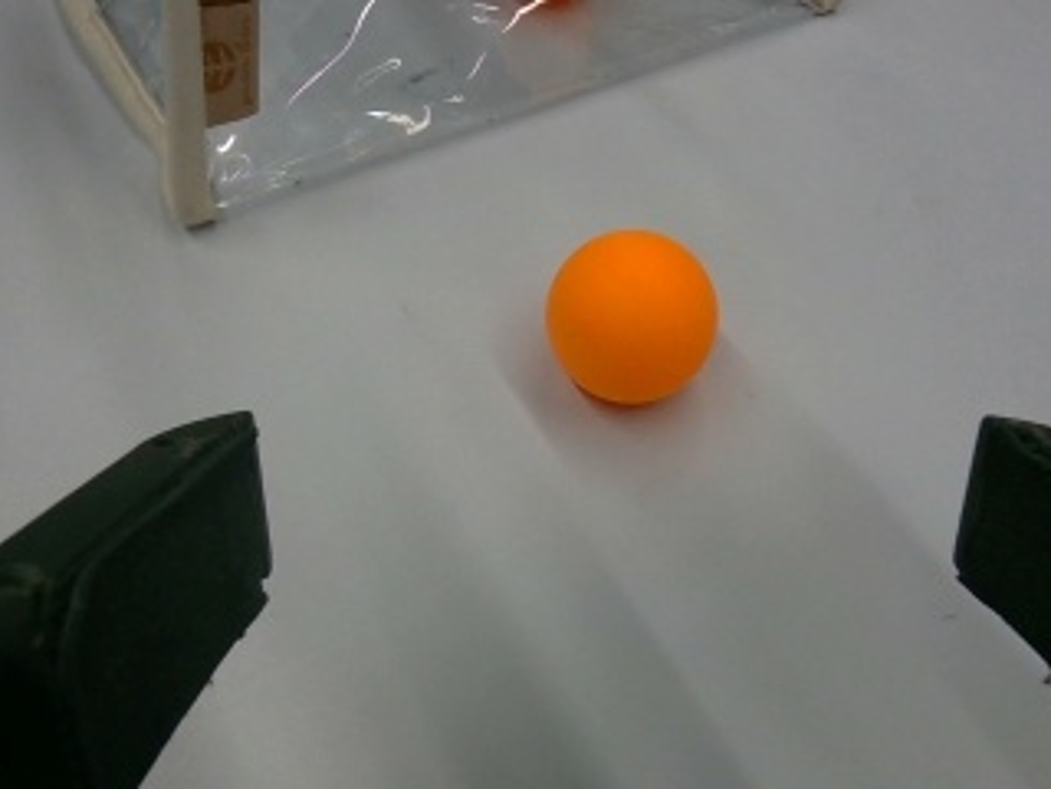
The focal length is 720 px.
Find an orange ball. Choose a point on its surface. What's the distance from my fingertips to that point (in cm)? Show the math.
Where the fingertips would meet: at (607, 435), depth ≈ 11.2 cm
Orange ball: at (635, 320), depth ≈ 15.3 cm
Forward = object depth - fingertip depth = 15.3 - 11.2 = 4.1 cm
Right of the fingertips ≈ 0.9 cm
Down from the fingertips ≈ -2.2 cm
Distance = √(forward² + right² + down²) = √(4.1² + 0.9² + (-2.2)²) = 4.7 cm
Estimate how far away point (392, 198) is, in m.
0.212
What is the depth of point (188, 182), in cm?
18.9
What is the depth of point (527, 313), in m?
0.191
